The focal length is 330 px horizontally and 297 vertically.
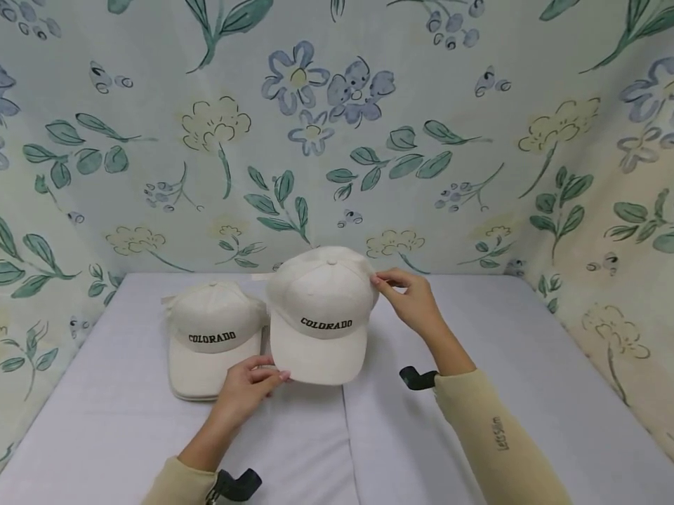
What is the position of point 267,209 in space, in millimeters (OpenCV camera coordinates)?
(-145, -101, 679)

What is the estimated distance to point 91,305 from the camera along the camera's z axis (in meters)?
0.64

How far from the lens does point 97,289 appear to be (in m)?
0.65

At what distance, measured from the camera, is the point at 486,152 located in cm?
65.5

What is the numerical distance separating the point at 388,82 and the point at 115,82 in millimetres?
424

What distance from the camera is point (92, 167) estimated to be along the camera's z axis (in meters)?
0.56

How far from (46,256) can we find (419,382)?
2.188ft

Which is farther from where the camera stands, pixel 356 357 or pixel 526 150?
pixel 526 150

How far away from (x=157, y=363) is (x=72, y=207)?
39.5 centimetres

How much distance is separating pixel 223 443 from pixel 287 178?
0.50 metres

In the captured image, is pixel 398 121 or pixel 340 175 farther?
pixel 340 175

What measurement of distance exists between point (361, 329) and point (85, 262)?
22.48 inches

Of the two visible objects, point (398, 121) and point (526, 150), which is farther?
point (526, 150)

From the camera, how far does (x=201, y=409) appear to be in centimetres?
55.0

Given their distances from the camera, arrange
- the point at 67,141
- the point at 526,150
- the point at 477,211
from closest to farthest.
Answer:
the point at 67,141, the point at 526,150, the point at 477,211

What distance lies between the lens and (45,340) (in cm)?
51.5

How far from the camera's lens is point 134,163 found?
56.1cm

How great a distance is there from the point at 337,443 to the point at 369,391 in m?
0.12

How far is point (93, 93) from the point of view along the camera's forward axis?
0.47 meters

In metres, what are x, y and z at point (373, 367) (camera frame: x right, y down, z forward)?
(0.067, 0.245, 0.648)

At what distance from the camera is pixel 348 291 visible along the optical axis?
51.9 cm

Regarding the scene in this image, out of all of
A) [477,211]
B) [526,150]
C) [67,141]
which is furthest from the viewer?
[477,211]

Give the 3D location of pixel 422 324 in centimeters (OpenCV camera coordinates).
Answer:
(12.3, 11.7, 50.7)
